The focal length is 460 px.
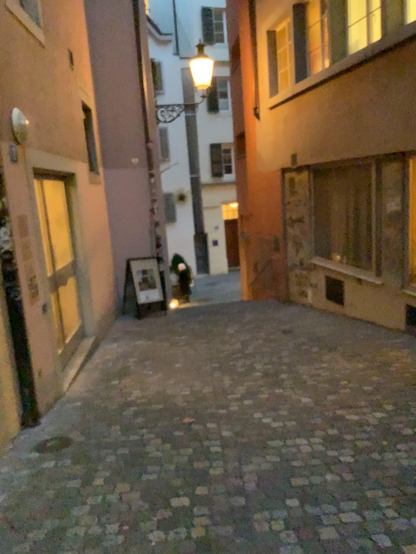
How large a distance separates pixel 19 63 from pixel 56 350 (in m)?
2.62

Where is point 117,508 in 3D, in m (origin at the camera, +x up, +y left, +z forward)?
(-1.22, 0.46, 2.38)

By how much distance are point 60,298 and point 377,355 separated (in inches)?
131

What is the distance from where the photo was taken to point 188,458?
2887 millimetres

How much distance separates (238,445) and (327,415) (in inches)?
31.5

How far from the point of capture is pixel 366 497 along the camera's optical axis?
2354 millimetres

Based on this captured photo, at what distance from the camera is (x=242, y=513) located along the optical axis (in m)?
2.28

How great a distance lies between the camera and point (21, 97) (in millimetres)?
4082

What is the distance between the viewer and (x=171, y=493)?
8.18ft

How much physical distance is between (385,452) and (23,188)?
3350mm

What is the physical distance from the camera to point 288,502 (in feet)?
7.72

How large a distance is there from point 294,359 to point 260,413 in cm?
152

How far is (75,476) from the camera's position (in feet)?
9.04

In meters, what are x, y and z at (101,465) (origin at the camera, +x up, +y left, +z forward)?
(-1.21, 0.65, 2.88)

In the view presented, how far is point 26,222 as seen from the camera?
3.87 m

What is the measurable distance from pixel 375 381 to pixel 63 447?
2620 millimetres

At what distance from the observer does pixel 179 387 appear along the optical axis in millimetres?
4359

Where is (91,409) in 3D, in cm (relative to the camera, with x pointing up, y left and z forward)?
(-117, 98, 392)
